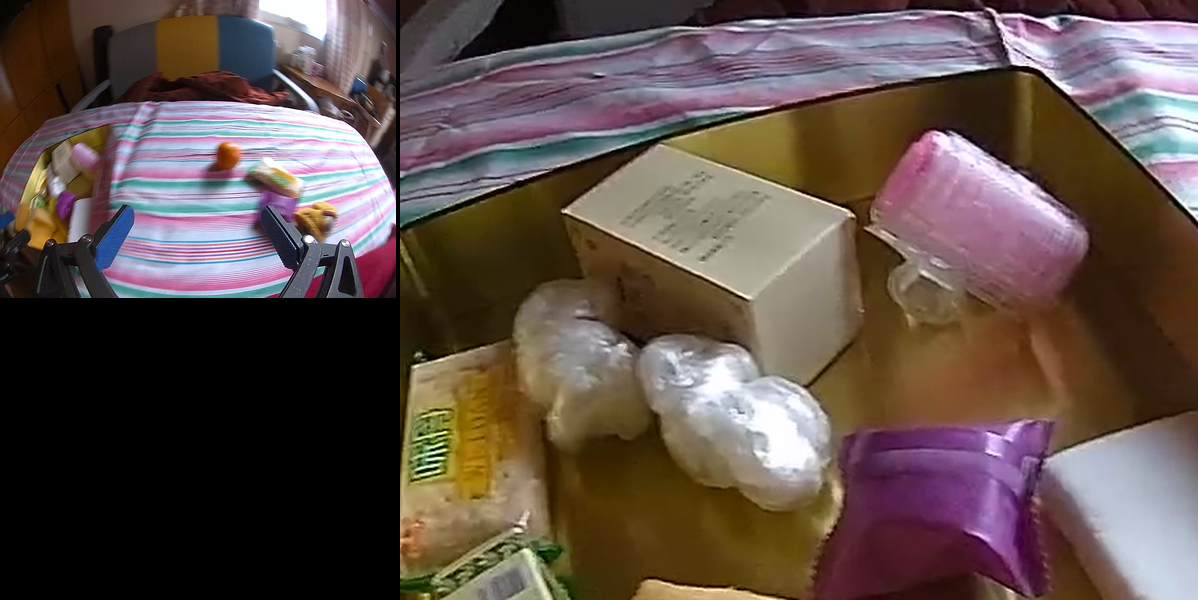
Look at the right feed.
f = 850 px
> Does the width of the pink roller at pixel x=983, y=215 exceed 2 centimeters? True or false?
True
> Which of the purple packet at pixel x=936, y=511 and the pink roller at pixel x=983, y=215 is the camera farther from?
pink roller
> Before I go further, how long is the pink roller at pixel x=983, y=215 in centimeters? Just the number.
6.9
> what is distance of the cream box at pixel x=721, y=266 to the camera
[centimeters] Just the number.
25.2
